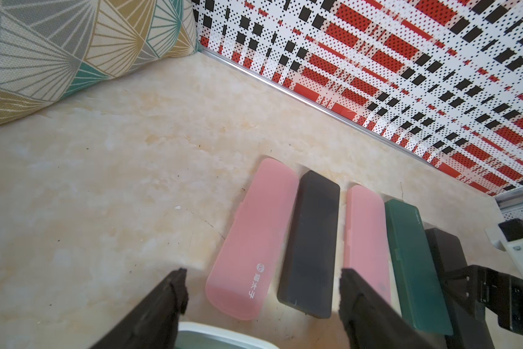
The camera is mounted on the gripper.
<question>gripper needs to line up with the pink case at (241, 274). which way should it move sideways, left or right?</question>
<answer>Left</answer>
<question>Is the end effector's horizontal position to the left of the black case at (306, 286)? Return a boolean.</question>
<answer>True</answer>
